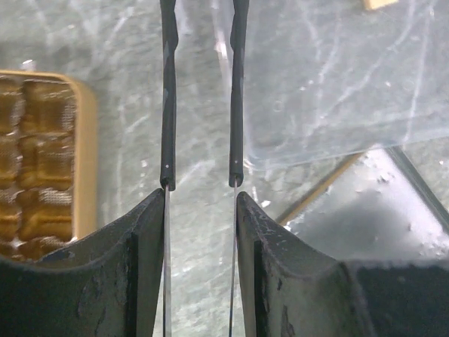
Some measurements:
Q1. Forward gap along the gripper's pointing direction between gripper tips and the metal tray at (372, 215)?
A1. 9.4 cm.

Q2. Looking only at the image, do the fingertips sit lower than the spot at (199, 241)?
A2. Nope.

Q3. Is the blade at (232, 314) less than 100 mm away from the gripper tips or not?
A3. Nope.

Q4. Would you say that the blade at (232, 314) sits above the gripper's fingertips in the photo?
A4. Nope.

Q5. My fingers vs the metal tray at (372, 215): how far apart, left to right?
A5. Right by 17.5 cm.

